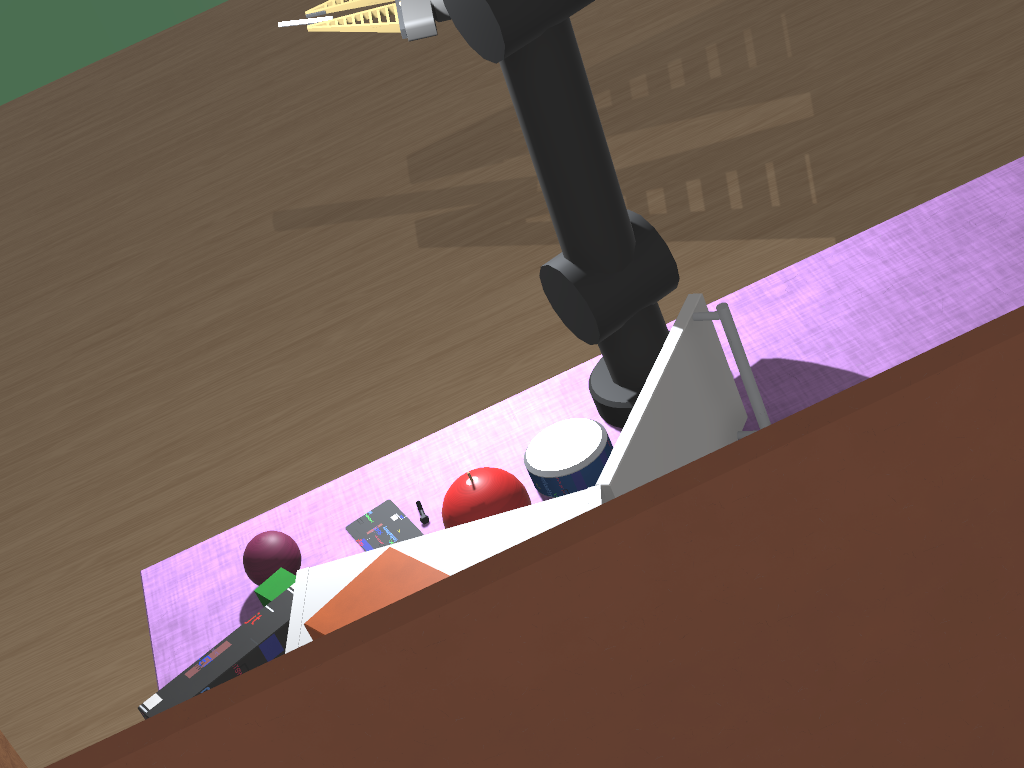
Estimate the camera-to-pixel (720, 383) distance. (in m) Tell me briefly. The range from the camera to pixel (720, 383) is 1.77 metres.
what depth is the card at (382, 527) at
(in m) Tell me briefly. The distance from the camera to the card at (382, 527) is 1.90 metres.
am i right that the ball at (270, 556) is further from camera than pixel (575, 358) no
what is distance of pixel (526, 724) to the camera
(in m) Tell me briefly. The camera is separated from pixel (526, 724) by 1.01 metres.
